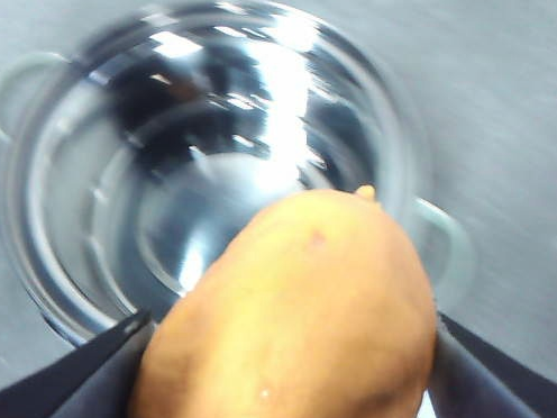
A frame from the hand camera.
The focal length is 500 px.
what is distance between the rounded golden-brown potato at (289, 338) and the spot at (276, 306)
0.3 inches

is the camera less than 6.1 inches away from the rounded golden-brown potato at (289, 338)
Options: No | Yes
Yes

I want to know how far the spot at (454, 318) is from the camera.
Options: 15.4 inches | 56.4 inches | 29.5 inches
15.4 inches

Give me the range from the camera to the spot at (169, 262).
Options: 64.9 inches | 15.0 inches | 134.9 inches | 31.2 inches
15.0 inches

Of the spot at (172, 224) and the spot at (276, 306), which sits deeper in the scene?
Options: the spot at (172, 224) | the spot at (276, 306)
the spot at (172, 224)

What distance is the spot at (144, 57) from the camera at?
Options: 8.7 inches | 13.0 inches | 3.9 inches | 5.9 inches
13.0 inches

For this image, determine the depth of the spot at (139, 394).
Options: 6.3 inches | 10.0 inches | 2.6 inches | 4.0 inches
4.0 inches

